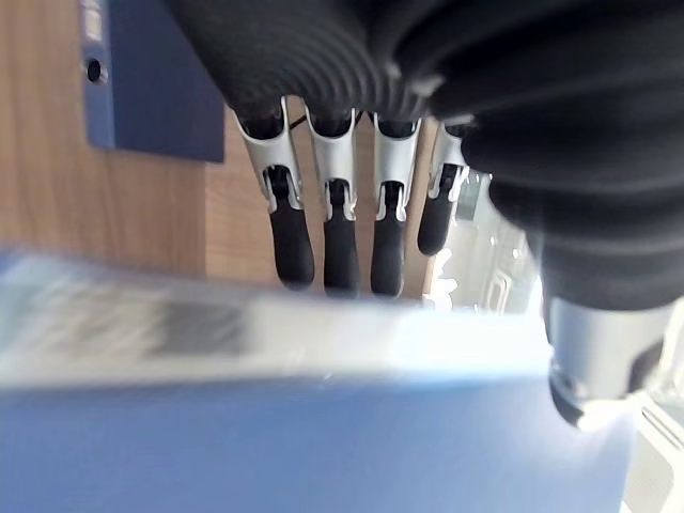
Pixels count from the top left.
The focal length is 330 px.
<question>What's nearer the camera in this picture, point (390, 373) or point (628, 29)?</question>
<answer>point (628, 29)</answer>
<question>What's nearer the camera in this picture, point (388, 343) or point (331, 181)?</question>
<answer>point (388, 343)</answer>
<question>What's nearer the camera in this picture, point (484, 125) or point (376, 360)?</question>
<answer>point (484, 125)</answer>
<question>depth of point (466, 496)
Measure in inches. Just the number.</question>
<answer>5.6</answer>
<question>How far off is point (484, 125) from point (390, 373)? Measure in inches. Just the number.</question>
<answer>3.7</answer>
